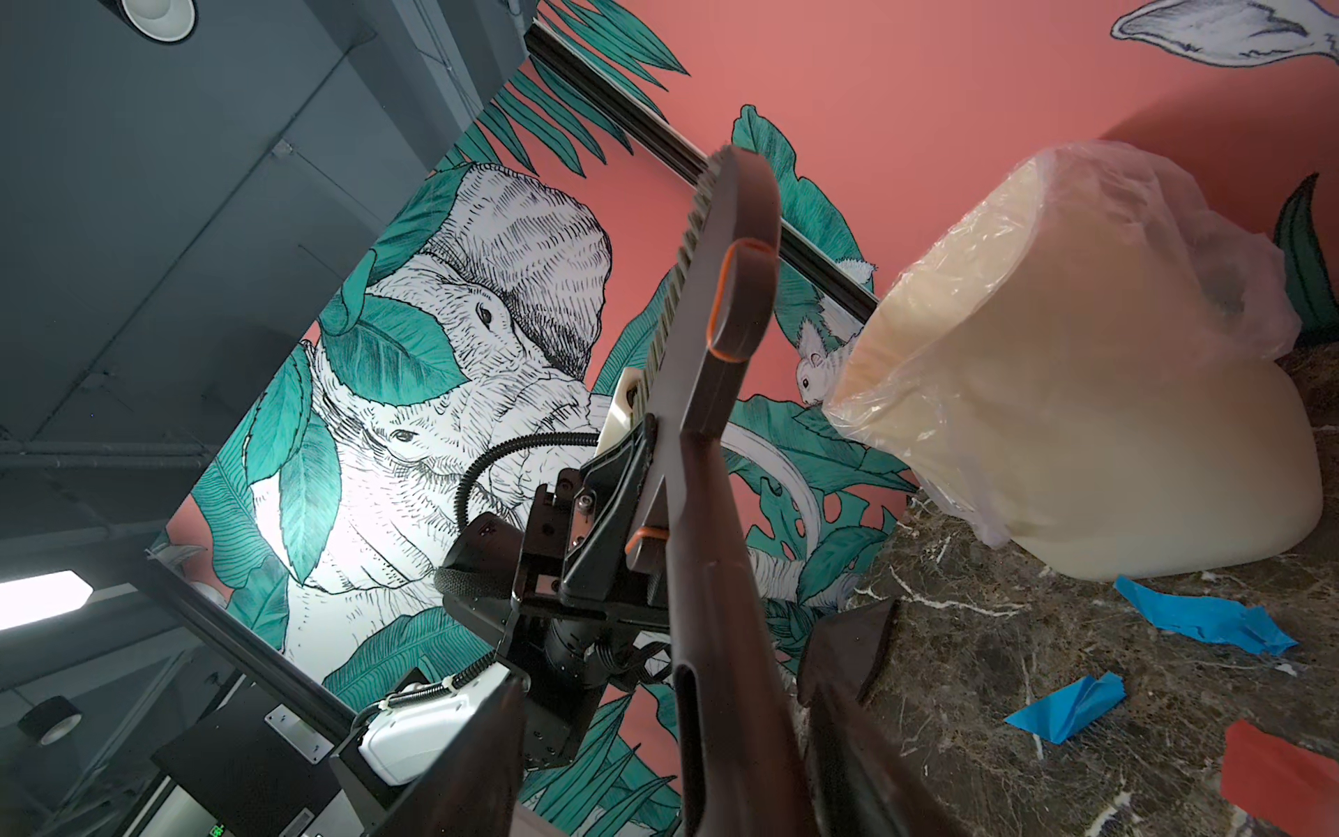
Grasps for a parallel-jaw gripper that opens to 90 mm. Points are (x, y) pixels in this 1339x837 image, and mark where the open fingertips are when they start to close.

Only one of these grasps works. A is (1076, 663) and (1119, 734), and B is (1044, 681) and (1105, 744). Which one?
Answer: B

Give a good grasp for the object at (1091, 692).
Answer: [[1054, 686], [1093, 737]]

